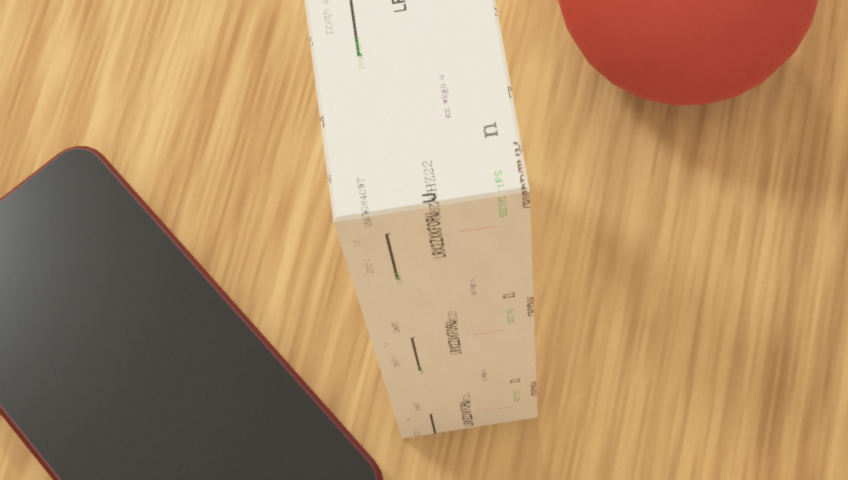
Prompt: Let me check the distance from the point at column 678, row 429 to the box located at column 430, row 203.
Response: Best guess: 18.5 cm.

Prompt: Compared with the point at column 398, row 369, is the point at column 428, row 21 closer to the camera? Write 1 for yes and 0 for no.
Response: 1

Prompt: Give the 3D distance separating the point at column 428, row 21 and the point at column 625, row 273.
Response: roughly 18.1 cm

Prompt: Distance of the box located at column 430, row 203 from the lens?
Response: It's roughly 35.5 cm from the lens.

